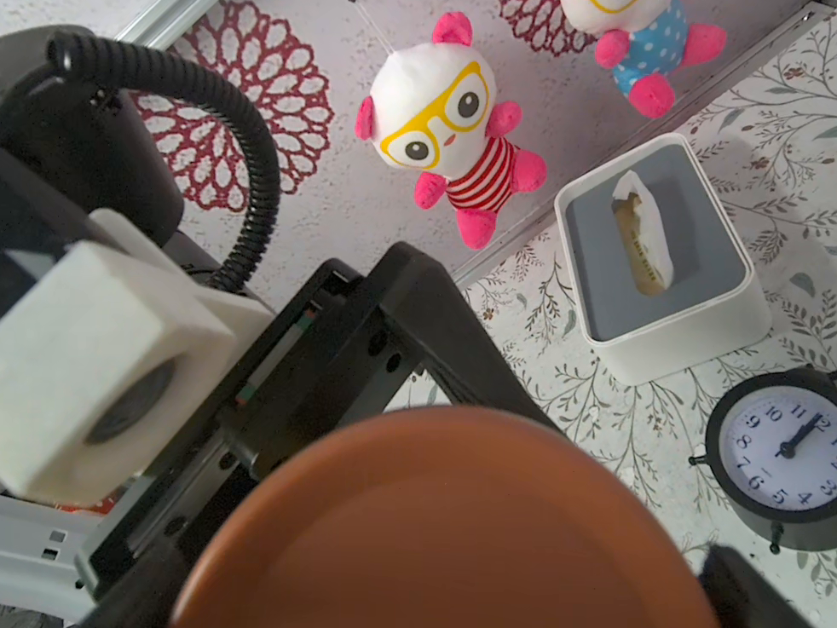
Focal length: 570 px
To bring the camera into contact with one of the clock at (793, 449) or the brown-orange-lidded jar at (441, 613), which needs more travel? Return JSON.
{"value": "the clock"}
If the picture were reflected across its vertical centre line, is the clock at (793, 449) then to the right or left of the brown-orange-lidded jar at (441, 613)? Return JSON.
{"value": "left"}
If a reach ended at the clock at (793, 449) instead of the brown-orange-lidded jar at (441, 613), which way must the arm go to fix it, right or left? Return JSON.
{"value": "left"}
